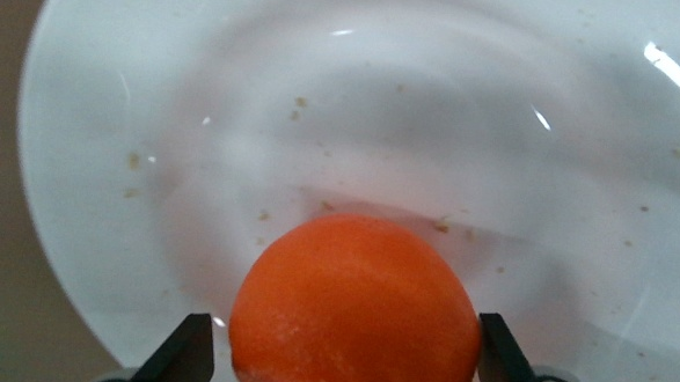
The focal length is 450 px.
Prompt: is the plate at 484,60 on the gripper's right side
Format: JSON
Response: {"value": true}

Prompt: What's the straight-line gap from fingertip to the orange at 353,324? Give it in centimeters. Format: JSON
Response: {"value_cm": 4.6}

